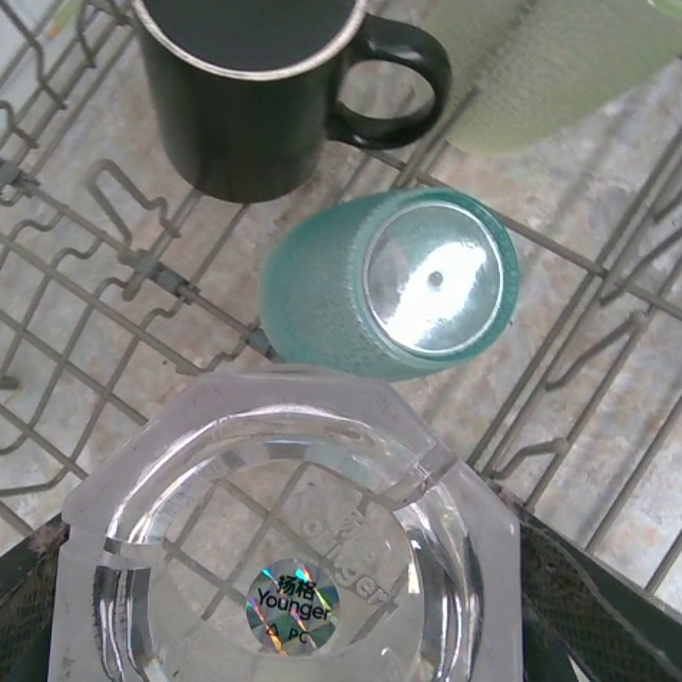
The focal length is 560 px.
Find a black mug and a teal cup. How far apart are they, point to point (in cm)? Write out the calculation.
Black mug: pixel (247, 70), depth ≈ 17.3 cm
Teal cup: pixel (393, 285), depth ≈ 16.5 cm
Gap in the image plane ≈ 8.0 cm
Depth gap = 17.3 − 16.5 = 0.8 cm
Total distance = √(gap in the image plane² + depth gap²) = √(8.0² + 0.8²) = 8.0 cm
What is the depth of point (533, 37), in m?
0.195
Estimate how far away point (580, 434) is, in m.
0.267
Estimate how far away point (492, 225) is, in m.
0.166
